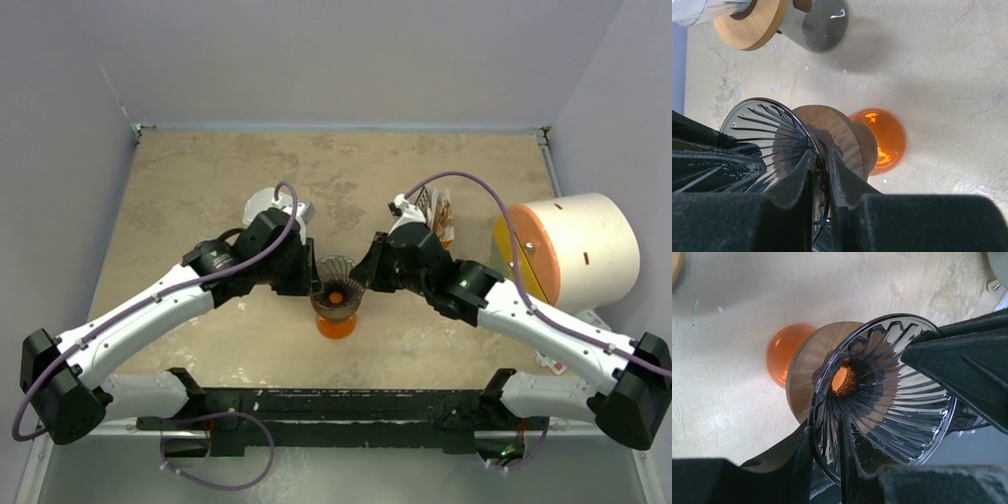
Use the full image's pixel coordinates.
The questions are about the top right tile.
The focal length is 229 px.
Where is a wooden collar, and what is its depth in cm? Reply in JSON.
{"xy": [835, 134], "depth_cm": 18.6}
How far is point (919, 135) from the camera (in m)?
0.281
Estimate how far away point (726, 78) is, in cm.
49.8
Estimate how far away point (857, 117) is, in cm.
31.9
